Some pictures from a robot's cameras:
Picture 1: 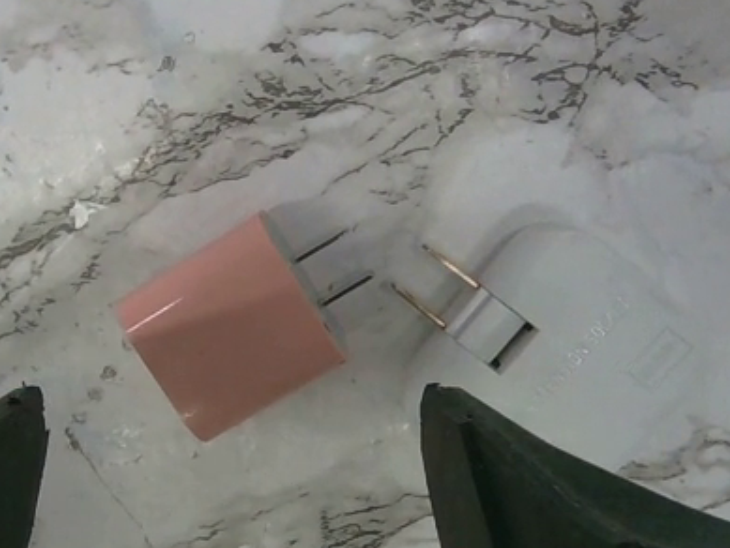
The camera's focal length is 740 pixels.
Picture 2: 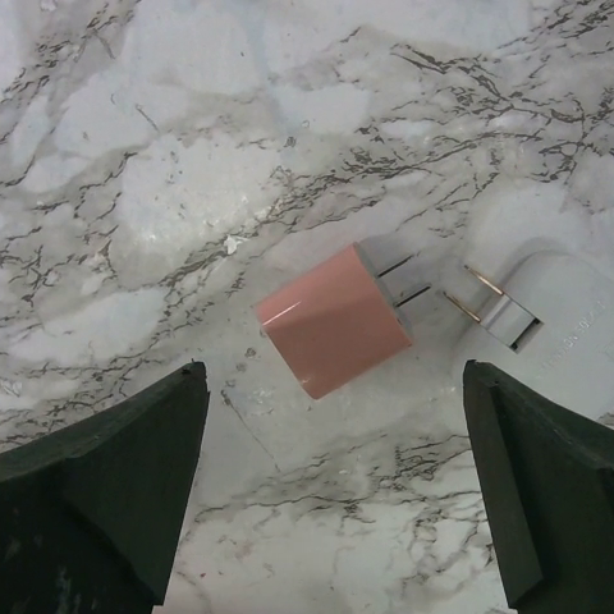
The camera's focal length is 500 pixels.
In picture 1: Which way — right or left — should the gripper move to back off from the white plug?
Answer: Left
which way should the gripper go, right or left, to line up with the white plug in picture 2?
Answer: Right
